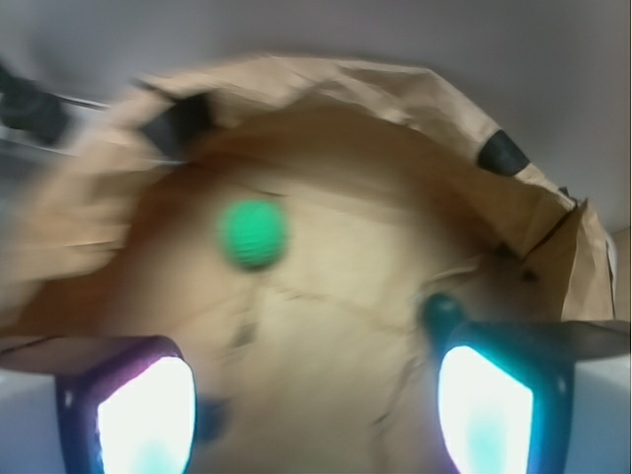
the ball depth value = 19 centimetres
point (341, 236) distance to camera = 23 centimetres
